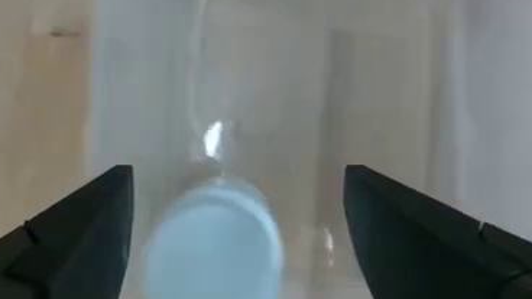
Which one is the hand closer to, the basket at column 281, row 70 or the pill bottle at column 211, row 272? Answer: pill bottle
